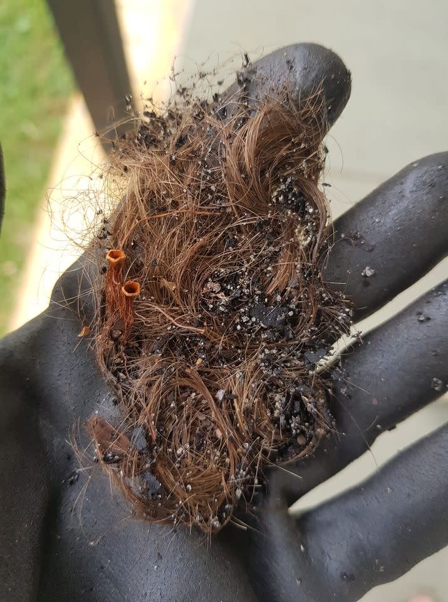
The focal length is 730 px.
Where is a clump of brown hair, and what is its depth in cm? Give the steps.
Location: (214, 303)
Edges: (189, 525), (233, 99)
Span in pixels = √((233 - 189)² + (525 - 99)²) = 428 px
Physical span ≈ 9.0 cm
Distance = focal length · physical span / span in pixels = 730 · 9.0 / 428 = 15.4 cm
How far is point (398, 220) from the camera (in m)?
0.15
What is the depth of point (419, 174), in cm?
15.1
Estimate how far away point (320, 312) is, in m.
0.15
